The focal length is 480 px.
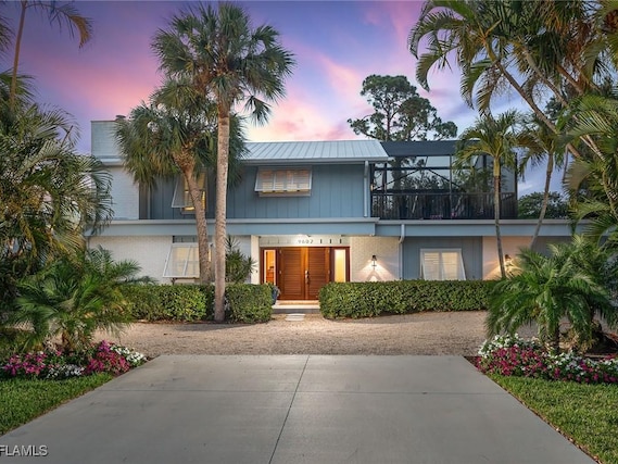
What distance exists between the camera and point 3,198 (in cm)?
692

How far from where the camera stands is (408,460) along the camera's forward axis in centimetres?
387

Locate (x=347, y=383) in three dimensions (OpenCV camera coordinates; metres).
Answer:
(0.50, 1.96, 6.27)

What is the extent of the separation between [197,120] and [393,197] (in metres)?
6.88

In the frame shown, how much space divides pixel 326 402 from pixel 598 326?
4.88 m

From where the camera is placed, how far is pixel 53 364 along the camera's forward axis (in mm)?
6813

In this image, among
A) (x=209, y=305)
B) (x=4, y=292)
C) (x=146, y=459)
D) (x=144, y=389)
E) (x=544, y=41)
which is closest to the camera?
(x=146, y=459)

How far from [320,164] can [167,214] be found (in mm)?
5688

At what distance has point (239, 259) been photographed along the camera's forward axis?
15.8m

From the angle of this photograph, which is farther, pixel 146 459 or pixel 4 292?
pixel 4 292

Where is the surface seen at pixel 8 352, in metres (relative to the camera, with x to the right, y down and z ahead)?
(-4.27, 1.71, 6.98)

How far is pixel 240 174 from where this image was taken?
16403 mm

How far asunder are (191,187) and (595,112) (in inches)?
417

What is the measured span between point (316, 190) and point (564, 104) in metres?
8.86

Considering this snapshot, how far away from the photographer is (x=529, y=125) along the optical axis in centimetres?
1367

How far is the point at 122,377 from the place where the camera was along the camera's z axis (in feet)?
21.9

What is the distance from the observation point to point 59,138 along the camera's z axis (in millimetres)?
7820

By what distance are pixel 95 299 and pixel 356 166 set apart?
35.5 feet

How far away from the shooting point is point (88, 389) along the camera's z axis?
20.0ft

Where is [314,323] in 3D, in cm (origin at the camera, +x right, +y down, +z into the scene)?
(15, 239, 1270)

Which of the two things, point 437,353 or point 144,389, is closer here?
point 144,389

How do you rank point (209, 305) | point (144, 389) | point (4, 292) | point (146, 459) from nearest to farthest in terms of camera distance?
point (146, 459)
point (144, 389)
point (4, 292)
point (209, 305)

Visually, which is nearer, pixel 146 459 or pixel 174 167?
pixel 146 459
